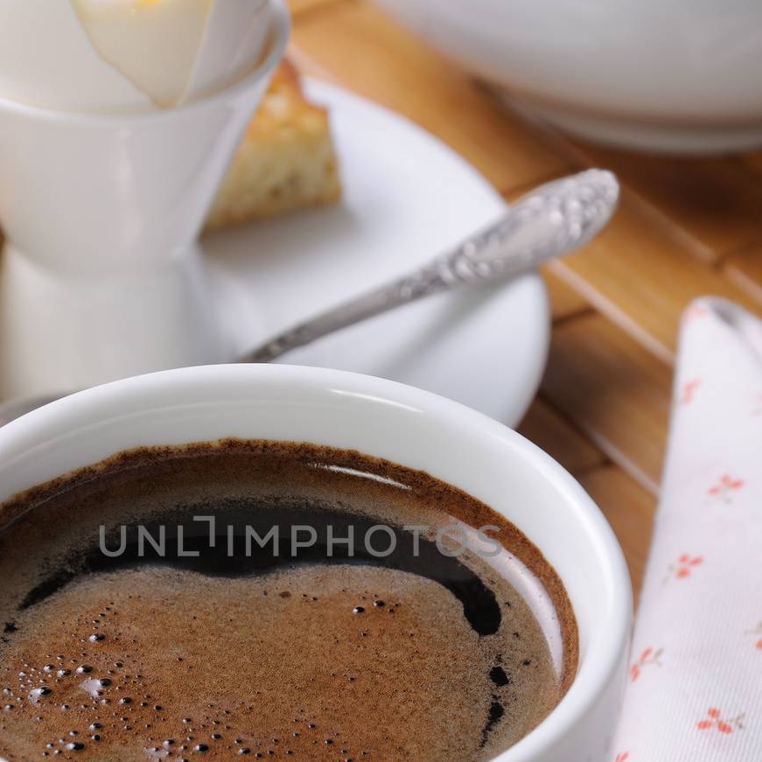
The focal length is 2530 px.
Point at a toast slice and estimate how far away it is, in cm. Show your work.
Location: (280, 158)
Opposite edges: (245, 223), (307, 101)
Apparent size = √((307 − 245)² + (223 − 101)²) = 137 px
Physical size ≈ 2.2 cm
Depth = focal length × physical size ÷ apparent size = 2530 × 2.2 ÷ 137 = 40.6 cm
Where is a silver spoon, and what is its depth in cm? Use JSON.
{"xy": [464, 263], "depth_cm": 38.8}
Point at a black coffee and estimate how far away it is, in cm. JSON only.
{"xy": [243, 631], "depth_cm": 29.1}
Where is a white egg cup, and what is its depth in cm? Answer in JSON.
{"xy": [98, 225], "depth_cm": 36.5}
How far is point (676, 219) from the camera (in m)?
0.426
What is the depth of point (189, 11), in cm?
34.5
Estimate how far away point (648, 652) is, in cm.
33.6
